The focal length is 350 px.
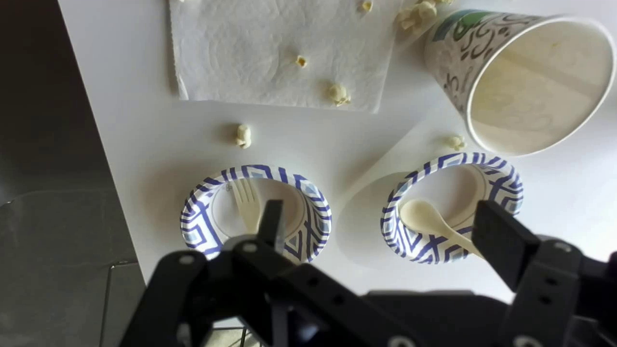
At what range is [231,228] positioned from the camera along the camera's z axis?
1.294ft

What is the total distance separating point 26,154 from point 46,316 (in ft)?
3.882

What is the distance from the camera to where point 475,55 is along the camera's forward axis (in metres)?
0.212

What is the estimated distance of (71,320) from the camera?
1.503 m

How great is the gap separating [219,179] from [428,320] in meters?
0.259

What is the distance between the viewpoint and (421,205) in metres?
0.405

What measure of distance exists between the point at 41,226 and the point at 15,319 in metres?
0.578

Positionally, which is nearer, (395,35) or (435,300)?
(435,300)

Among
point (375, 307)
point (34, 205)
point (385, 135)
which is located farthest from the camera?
point (34, 205)

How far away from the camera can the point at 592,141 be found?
37.7 centimetres

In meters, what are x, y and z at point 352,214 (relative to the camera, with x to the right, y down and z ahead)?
(0.048, 0.046, 0.410)

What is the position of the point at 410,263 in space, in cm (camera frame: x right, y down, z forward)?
(13.2, 11.8, 47.0)

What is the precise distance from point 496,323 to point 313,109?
0.878ft

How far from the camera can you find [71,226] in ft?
4.023

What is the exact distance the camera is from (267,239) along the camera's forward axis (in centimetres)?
12.5

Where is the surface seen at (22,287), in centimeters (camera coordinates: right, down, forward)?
(-111.6, 43.5, 136.8)

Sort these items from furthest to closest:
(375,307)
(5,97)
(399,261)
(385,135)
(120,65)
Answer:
(5,97) → (399,261) → (385,135) → (120,65) → (375,307)

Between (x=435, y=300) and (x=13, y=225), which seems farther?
(x=13, y=225)

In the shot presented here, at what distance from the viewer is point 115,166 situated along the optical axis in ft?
1.136

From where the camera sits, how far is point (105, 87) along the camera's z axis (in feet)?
0.993

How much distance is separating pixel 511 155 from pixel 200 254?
0.722ft

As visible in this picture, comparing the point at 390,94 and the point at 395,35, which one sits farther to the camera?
the point at 390,94

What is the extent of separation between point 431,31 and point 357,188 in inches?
6.78
